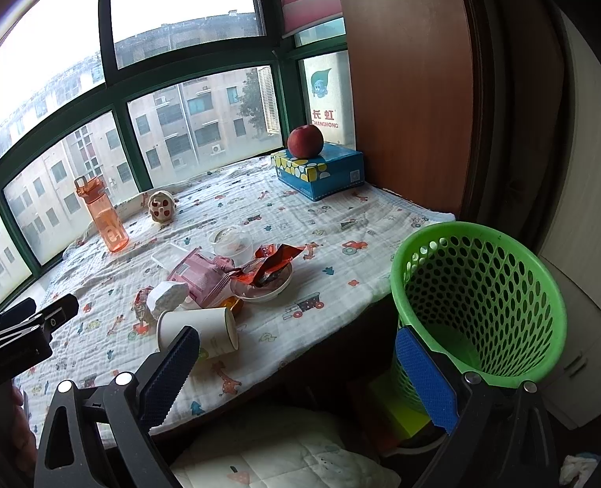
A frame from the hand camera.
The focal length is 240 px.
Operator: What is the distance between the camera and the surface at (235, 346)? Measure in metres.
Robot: 0.252
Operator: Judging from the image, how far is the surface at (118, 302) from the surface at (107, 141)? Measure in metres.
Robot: 0.600
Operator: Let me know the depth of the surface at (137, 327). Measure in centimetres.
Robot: 31.3
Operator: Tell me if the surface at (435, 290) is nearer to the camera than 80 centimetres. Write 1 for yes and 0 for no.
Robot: 1
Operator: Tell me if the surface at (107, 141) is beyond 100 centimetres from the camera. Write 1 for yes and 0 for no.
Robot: 0
